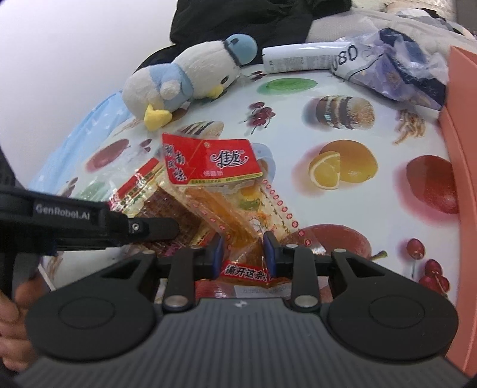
**Question:** Next: overall length of the red packet at 201,162. A rough figure will do. Write numbers in words.
**Answer:** seven centimetres

**Question:** Which is farther out, the white tube at 307,55 or the red packet at 201,162?
**Answer:** the white tube

**Question:** How far is the red packet at 201,162 away from the white tube at 307,55? A rough figure will do. Write numbers in words.
**Answer:** thirty-five centimetres

